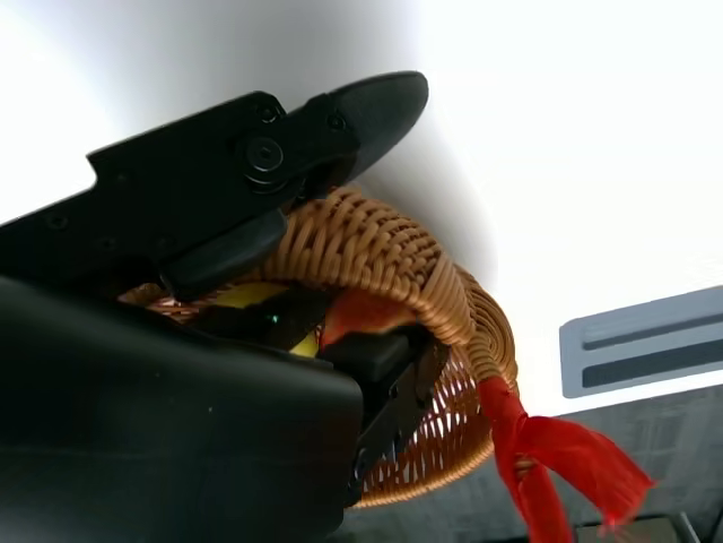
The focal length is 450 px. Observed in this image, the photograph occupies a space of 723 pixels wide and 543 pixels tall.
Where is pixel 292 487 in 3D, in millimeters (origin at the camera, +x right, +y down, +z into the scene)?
(-12, 36, 75)

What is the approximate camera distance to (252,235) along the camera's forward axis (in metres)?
0.08

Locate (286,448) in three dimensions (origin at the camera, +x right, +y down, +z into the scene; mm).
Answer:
(-13, 29, 74)

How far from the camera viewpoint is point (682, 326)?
308mm

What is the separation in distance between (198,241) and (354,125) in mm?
39

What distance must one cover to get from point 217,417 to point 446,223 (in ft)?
0.65

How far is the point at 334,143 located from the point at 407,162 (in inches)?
5.41

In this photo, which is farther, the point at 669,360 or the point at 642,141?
the point at 669,360

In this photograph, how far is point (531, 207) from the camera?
0.779 feet

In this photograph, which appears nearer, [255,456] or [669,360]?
[255,456]

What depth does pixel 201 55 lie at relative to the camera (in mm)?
184

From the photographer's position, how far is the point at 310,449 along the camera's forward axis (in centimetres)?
7.7

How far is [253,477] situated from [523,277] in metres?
0.24

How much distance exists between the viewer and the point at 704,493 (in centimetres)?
184.1

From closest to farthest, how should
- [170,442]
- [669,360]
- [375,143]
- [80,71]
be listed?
[170,442] → [375,143] → [80,71] → [669,360]

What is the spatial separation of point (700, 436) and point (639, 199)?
1704mm

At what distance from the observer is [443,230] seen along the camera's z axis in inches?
9.72

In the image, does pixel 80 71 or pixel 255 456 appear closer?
pixel 255 456

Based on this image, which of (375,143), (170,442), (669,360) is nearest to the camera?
(170,442)

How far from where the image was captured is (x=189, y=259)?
0.237ft

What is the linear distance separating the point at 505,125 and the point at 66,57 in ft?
0.63

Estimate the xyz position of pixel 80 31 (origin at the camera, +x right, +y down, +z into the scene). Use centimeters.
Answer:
(-11.4, -9.8, 17.7)

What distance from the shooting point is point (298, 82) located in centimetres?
19.2
